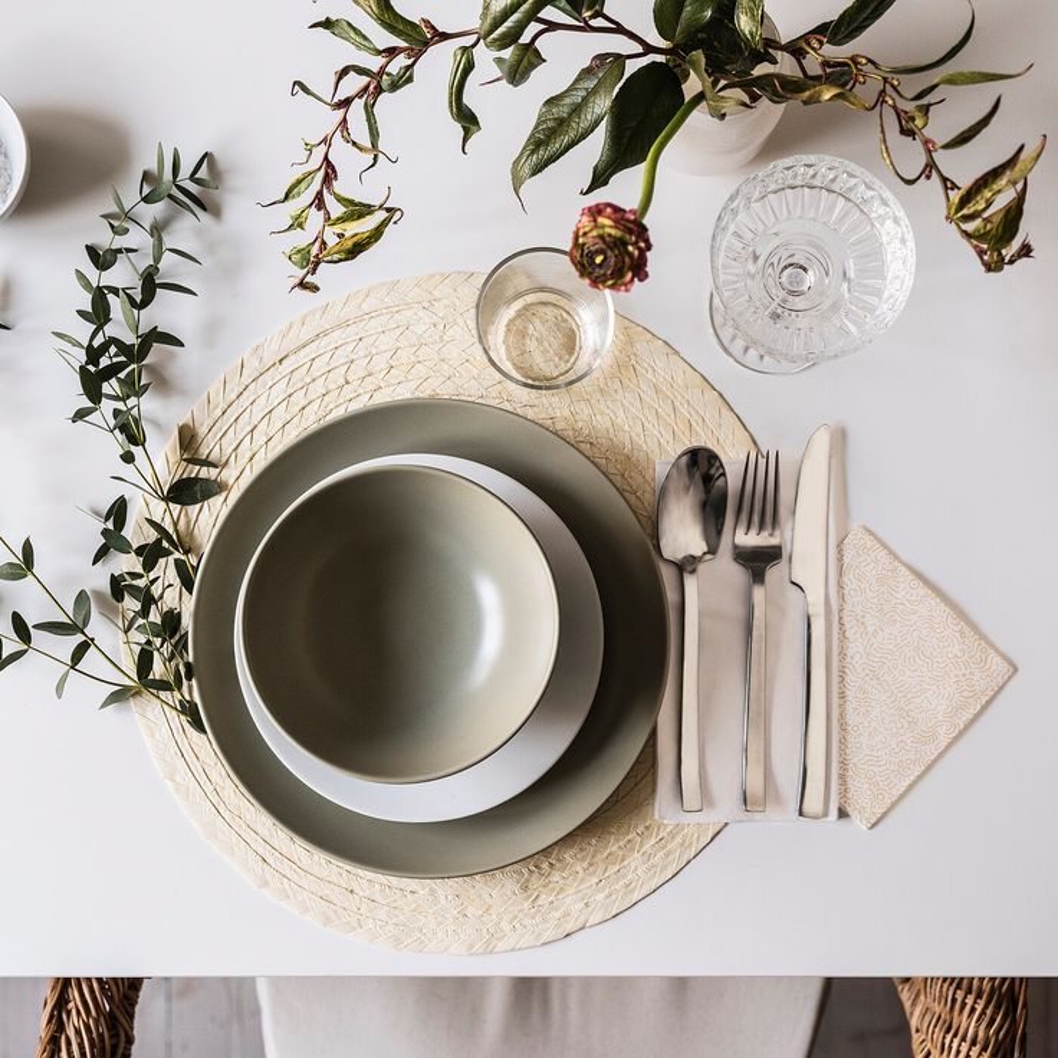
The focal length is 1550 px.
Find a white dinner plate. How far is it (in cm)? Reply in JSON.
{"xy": [539, 723], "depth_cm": 85.4}
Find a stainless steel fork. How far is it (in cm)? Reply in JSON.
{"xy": [758, 564], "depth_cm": 88.5}
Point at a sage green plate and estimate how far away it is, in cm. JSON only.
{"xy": [618, 615], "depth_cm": 87.0}
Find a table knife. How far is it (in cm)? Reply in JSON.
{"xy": [815, 615], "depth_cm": 87.9}
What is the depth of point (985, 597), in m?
0.89
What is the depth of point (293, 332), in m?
0.92
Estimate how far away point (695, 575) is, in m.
0.88
